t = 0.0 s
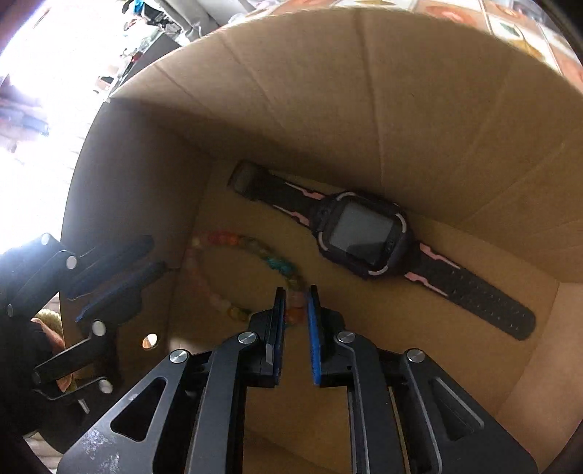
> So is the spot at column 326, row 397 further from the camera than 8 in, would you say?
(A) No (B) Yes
(A)
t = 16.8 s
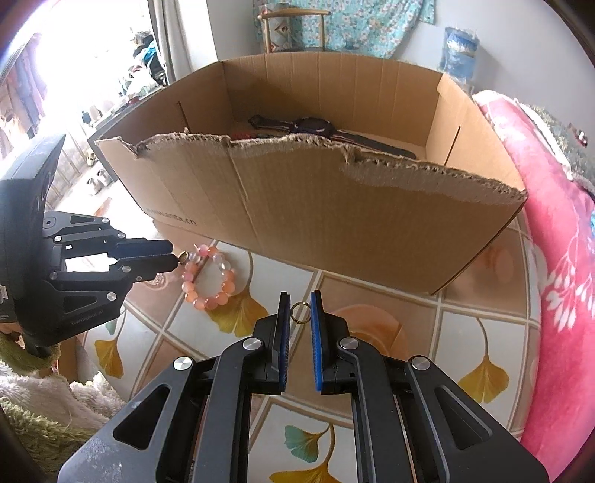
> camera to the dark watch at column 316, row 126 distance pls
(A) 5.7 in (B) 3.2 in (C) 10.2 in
(C)
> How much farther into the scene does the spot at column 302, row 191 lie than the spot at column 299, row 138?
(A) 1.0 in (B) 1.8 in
(A)
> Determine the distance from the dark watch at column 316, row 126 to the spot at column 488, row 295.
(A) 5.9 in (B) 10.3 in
(B)
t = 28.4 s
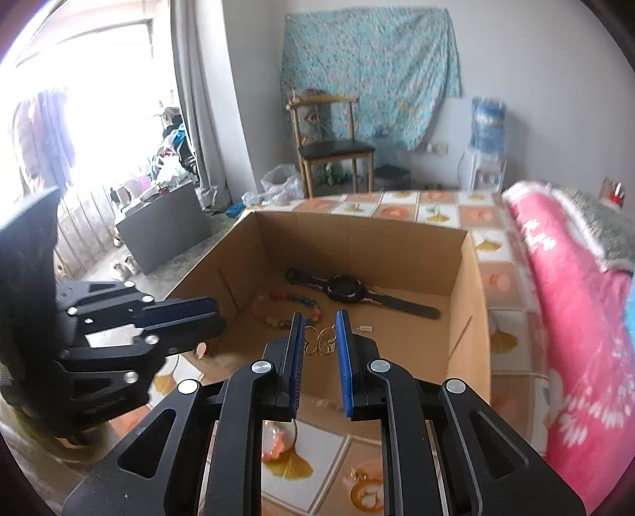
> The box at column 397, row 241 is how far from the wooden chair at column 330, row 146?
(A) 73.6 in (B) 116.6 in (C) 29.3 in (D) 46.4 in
(D)
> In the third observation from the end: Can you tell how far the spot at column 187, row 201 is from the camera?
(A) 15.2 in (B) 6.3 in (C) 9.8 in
(B)
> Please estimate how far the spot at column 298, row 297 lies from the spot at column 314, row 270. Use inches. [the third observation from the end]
0.8 in
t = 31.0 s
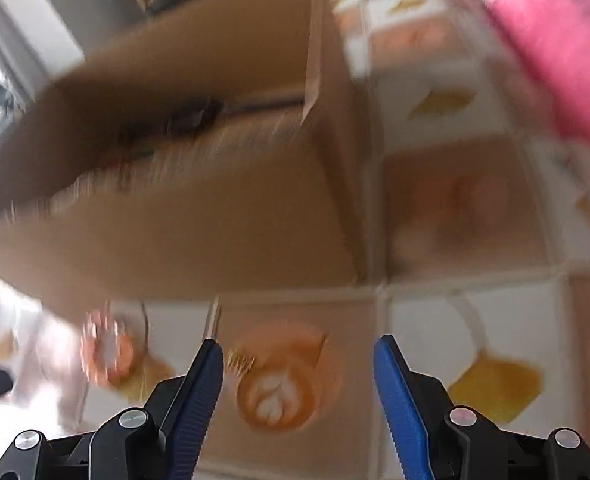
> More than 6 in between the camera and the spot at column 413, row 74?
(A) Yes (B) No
(A)
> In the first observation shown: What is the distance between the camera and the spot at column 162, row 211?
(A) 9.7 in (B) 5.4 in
(B)
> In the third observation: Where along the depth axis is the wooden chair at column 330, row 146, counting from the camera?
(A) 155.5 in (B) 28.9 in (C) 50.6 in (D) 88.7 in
(C)
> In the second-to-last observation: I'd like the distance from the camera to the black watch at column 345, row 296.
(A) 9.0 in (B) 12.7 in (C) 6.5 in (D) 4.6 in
(B)
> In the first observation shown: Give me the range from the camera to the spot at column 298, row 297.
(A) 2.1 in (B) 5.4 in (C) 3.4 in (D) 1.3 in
(B)
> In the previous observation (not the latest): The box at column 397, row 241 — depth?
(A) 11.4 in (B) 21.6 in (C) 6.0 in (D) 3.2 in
(A)
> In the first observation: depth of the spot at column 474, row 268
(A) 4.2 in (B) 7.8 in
(A)
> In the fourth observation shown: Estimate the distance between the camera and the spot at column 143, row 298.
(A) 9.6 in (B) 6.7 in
(A)
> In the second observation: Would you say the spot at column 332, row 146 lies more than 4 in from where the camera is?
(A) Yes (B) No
(B)
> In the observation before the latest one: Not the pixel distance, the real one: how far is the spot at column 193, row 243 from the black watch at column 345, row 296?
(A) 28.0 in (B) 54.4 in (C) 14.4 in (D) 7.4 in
(B)
